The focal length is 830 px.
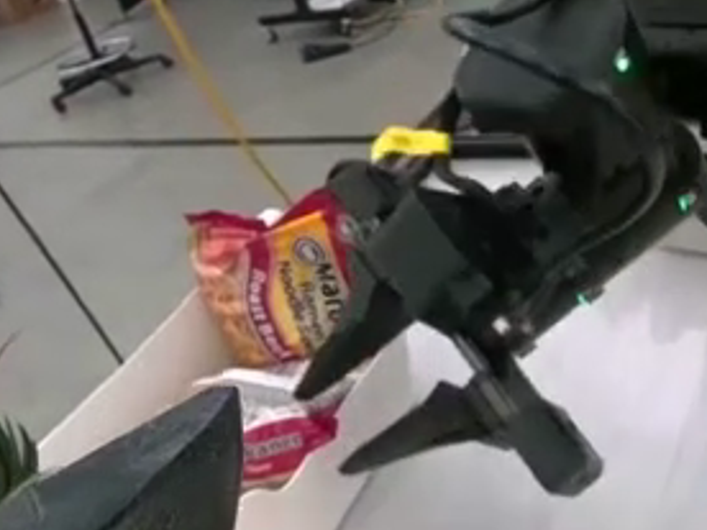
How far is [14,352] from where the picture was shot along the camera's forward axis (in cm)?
246.2

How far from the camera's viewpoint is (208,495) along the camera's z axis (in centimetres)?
9.0

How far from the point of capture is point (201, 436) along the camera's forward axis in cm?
8.7

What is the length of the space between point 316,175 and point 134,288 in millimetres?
741

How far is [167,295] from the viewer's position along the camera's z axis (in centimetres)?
250.7

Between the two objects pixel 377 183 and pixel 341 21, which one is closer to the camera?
pixel 377 183

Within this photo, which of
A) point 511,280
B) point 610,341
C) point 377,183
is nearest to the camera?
point 511,280

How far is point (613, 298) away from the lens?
21.19 inches

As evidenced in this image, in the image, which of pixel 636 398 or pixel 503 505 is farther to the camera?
pixel 636 398

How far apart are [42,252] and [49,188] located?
864 mm

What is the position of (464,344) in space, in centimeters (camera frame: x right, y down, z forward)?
(4.8, 3.4, 35.2)

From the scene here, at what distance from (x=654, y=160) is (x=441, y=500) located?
0.709 feet

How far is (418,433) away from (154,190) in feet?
9.831

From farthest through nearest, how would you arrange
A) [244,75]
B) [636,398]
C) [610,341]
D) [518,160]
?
[244,75] > [518,160] > [610,341] > [636,398]

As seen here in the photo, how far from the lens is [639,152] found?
12.26 inches

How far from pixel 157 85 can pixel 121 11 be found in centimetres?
187.0

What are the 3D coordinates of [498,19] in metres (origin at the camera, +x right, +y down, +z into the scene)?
(0.056, -0.095, 0.317)

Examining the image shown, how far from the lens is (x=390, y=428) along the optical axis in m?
0.375

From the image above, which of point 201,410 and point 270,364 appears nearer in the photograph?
point 201,410

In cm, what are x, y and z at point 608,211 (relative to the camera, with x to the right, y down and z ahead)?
(10.5, -2.2, 33.6)

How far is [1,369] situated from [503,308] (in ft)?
7.685

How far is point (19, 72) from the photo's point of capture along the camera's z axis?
5395 mm

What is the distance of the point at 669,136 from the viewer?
33.1 cm
